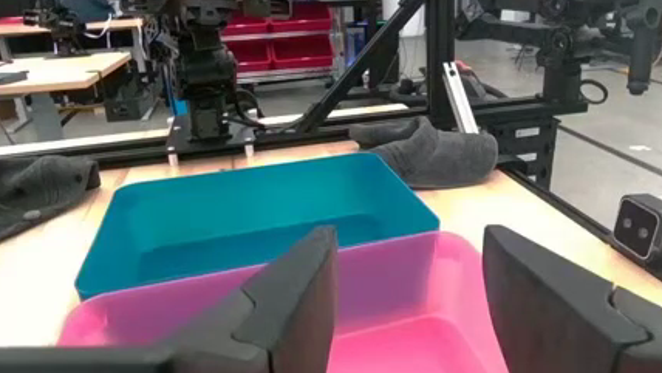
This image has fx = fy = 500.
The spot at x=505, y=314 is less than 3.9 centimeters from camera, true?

no

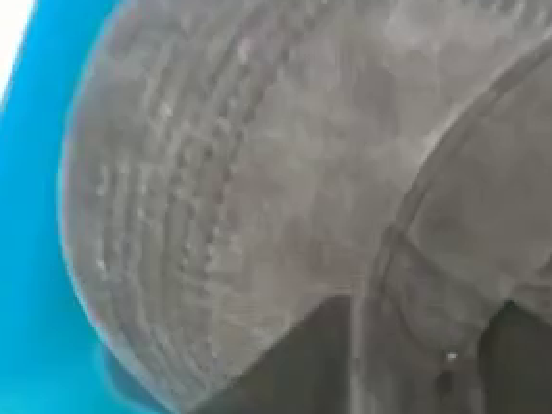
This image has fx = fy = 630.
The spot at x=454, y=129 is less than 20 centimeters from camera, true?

yes

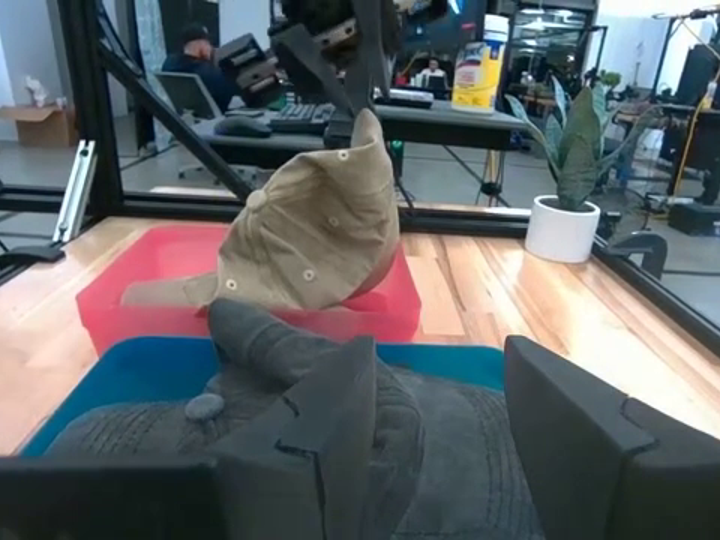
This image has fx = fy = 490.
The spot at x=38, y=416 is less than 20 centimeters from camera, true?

no

